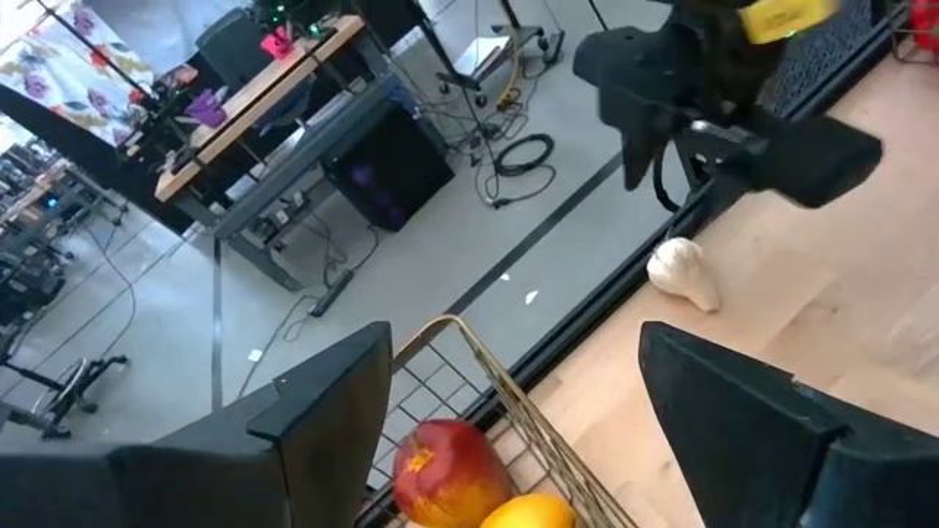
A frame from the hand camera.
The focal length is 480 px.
1. If the arms must not cross, with one working from the image's left and the other from its right, which object goes to the right arm, the garlic or the red apple?
the garlic
2. If you cut the photo vertically between the red apple and the garlic, would the garlic be on the right-hand piece?
yes
